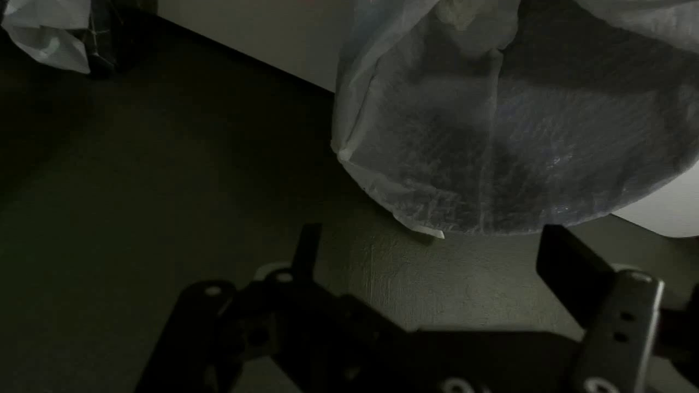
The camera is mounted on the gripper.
- What's the depth of the bucket near (x=524, y=158) in this frame?
- ~42.6 cm
- Depth to the spot at (x=538, y=334), please.
- ~9.3 cm
- Give me the range from the camera to the spot at (x=303, y=58).
- ~57.6 cm
